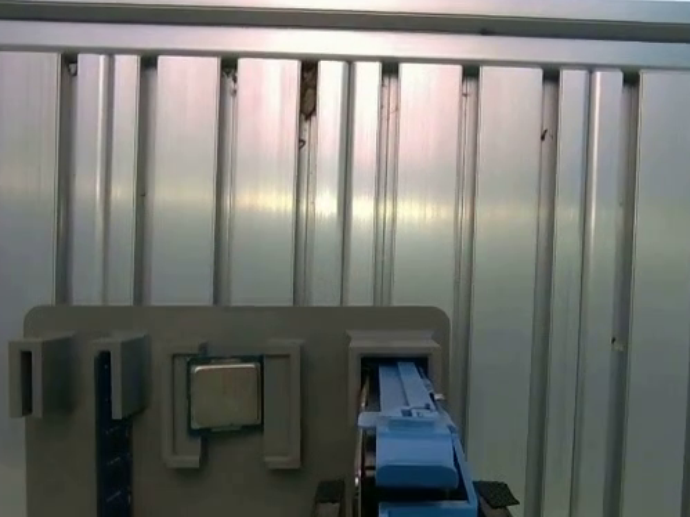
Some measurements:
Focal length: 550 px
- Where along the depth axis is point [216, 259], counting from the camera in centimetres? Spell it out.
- twenty-eight centimetres
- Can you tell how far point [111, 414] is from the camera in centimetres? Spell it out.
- twenty-five centimetres
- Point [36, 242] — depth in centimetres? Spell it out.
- twenty-eight centimetres
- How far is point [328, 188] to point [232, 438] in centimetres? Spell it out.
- thirteen centimetres
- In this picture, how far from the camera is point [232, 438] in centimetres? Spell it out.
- twenty-six centimetres
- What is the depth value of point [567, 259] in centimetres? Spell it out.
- twenty-seven centimetres
